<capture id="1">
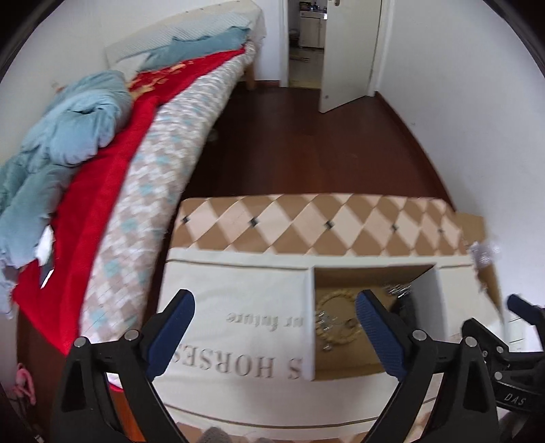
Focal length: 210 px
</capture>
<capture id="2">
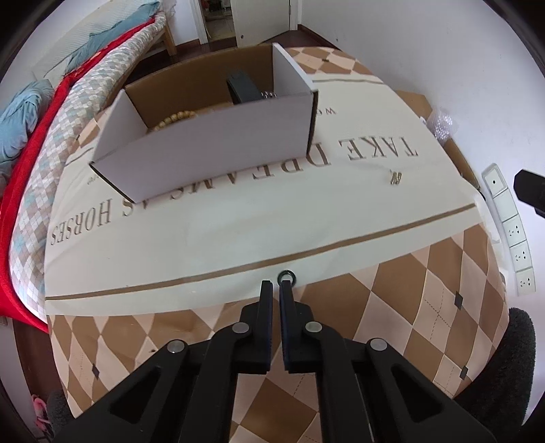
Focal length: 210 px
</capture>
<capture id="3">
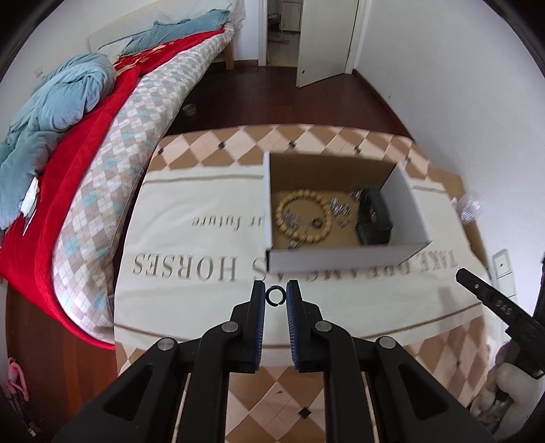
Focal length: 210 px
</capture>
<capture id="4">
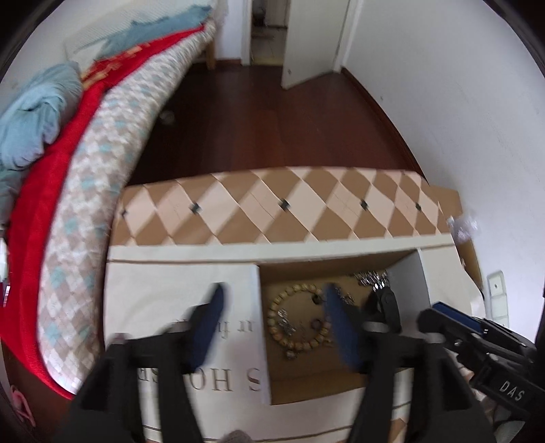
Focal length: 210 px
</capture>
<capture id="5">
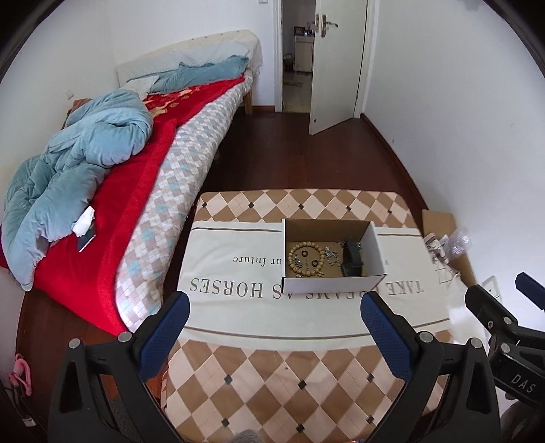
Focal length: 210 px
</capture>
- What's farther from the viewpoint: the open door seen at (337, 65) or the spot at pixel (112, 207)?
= open door seen at (337, 65)
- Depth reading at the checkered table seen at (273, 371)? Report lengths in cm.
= 28.4
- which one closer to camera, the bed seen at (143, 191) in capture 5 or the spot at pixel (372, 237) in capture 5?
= spot at pixel (372, 237) in capture 5
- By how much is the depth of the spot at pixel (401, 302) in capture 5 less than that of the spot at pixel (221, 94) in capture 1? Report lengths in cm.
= 34.6
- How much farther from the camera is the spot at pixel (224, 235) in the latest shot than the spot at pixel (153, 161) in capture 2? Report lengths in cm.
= 31.9
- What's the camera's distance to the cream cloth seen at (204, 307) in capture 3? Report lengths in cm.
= 21.4
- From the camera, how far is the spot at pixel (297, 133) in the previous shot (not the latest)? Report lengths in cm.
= 101.3
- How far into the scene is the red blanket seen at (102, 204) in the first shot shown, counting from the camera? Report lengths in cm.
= 30.6
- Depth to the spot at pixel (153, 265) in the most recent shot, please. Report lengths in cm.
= 41.5
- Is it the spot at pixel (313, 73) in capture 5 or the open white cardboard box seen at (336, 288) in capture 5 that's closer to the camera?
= open white cardboard box seen at (336, 288) in capture 5
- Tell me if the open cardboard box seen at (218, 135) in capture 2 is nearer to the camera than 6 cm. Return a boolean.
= false
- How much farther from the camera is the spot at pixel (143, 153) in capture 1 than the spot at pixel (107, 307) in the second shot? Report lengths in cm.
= 27.0
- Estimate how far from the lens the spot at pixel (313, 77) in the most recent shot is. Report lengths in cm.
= 120.4
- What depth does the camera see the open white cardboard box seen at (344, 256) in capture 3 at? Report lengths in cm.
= 19.3
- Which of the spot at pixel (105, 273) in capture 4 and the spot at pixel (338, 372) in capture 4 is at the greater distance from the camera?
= spot at pixel (105, 273) in capture 4
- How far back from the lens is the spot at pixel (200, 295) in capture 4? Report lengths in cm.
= 22.0
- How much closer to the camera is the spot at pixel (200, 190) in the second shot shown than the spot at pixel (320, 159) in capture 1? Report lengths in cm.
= 89.5
